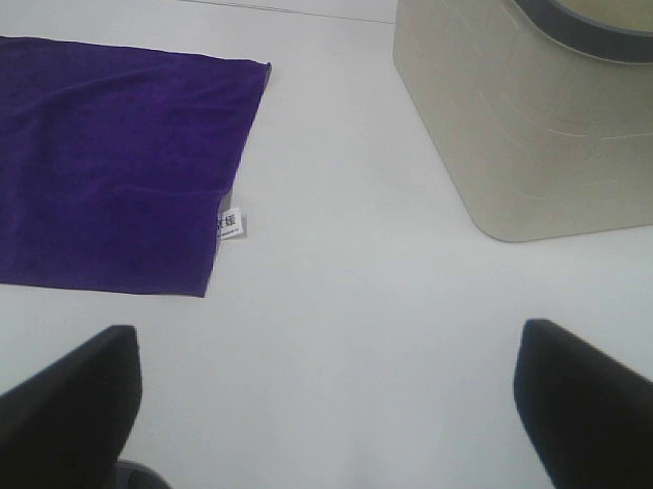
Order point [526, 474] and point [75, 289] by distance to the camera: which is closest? point [526, 474]
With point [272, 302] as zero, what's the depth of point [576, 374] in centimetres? -30.9
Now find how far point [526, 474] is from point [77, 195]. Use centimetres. 41.3
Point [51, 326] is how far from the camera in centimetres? 39.1
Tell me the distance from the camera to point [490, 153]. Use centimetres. 39.7
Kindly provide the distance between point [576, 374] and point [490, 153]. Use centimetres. 32.4
